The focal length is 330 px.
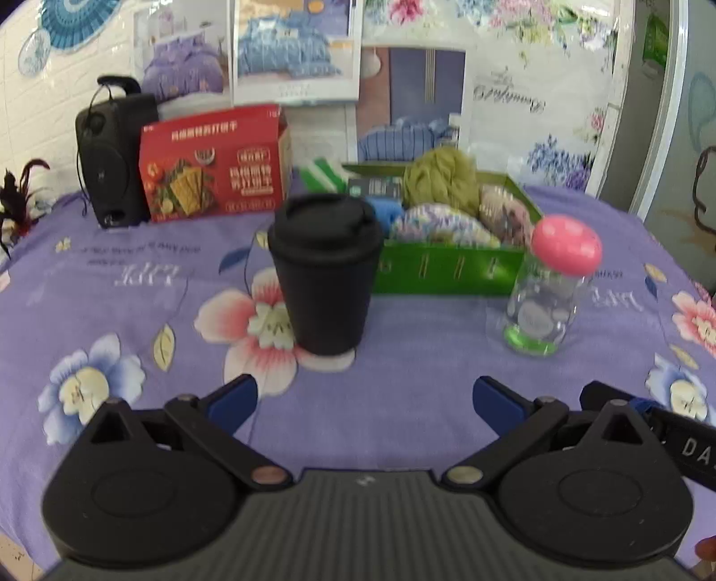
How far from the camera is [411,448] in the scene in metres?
0.22

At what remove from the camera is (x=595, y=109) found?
1.469 feet

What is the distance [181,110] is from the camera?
0.46 meters

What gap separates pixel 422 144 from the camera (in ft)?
1.71

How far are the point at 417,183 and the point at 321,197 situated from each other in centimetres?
16.2

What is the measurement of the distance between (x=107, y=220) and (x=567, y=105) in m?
0.84

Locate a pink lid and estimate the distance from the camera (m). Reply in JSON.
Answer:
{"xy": [567, 245], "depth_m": 0.225}

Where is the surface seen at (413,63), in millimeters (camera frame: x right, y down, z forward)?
(68, -360, 416)

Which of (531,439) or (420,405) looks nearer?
(531,439)

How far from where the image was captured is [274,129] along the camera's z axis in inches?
15.88

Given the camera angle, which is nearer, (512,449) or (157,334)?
(512,449)

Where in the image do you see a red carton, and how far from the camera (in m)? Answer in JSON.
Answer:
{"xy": [215, 165], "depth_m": 0.414}

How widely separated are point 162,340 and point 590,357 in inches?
16.93

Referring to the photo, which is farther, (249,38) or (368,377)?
(249,38)

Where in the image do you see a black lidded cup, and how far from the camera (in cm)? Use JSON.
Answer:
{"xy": [324, 272], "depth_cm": 21.8}

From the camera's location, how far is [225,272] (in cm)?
35.9

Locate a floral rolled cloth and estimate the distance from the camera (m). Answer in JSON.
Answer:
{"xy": [438, 223], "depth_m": 0.283}

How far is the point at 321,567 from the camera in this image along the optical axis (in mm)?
37

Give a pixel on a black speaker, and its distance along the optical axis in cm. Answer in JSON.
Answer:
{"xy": [112, 156], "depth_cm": 36.5}

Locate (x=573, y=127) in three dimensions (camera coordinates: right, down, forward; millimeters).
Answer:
(382, -319, 478)

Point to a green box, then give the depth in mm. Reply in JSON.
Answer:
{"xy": [447, 268], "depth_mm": 328}

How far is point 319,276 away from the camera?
8.67 inches

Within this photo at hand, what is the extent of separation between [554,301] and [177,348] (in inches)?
13.39
